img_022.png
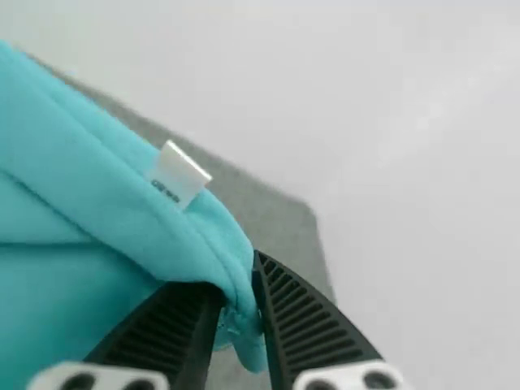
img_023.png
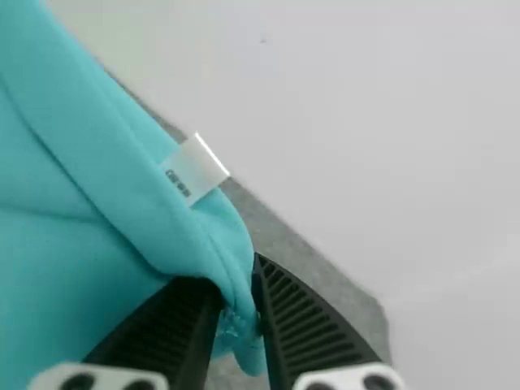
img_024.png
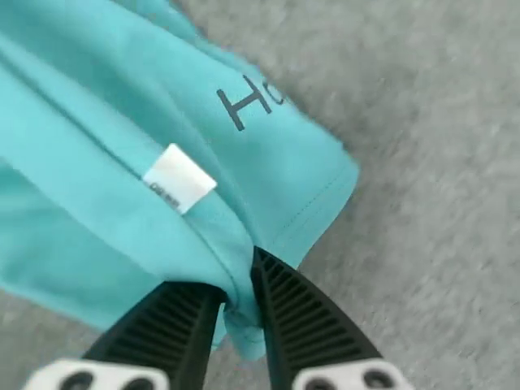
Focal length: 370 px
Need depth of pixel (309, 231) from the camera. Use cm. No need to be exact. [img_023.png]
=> 50 cm.
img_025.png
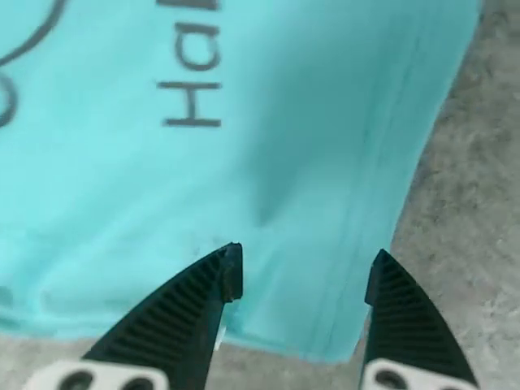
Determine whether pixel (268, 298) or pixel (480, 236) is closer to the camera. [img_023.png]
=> Pixel (268, 298).
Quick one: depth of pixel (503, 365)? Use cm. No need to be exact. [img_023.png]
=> 42 cm.
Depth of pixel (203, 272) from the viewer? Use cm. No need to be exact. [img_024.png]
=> 11 cm.
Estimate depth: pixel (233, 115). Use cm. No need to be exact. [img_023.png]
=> 42 cm.
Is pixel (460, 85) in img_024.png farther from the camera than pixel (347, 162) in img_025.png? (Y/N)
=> Y.
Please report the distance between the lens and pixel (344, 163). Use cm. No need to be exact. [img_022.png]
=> 66 cm.
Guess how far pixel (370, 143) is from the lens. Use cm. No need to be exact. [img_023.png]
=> 44 cm.
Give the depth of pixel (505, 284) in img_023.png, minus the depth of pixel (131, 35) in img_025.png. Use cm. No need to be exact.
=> 37 cm.
